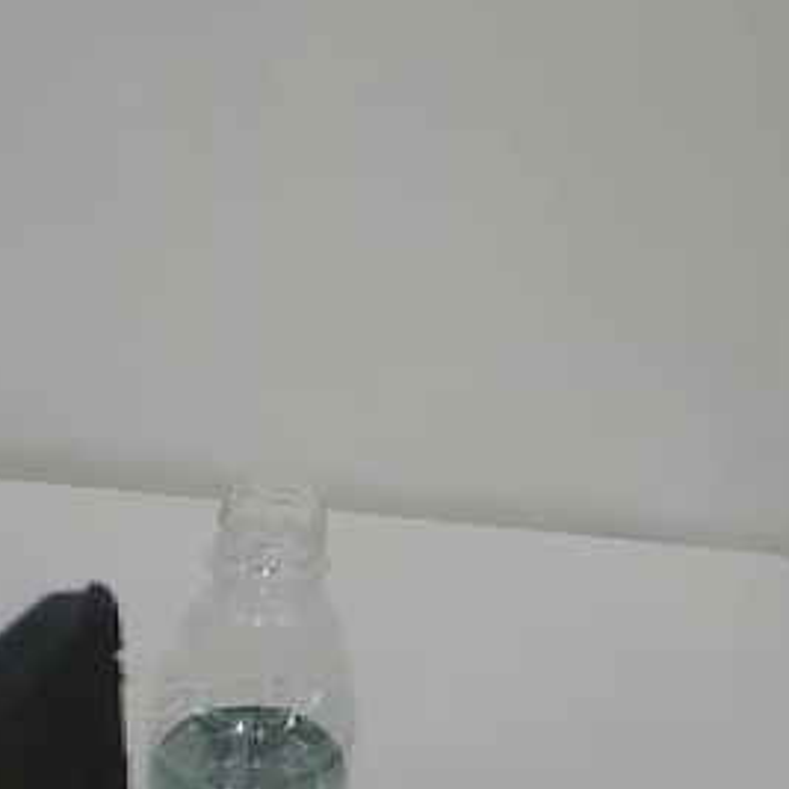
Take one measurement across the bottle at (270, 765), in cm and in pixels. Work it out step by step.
Physical span ≈ 5.4 cm
Edges: (150, 751), (344, 774)
Span in the image = √((344 − 150)² + (774 − 751)²) = 195 px
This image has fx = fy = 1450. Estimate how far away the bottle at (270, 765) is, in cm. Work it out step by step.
Depth = focal length × physical span ÷ span in the image = 1450 × 5.4 ÷ 195 = 40.2 cm
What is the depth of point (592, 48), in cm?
60.0
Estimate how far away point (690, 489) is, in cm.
71.3
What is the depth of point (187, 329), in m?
0.665
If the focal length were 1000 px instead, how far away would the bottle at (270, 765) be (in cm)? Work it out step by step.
Depth = focal length × physical span ÷ span in the image = 1000 × 5.4 ÷ 195 = 27.7 cm
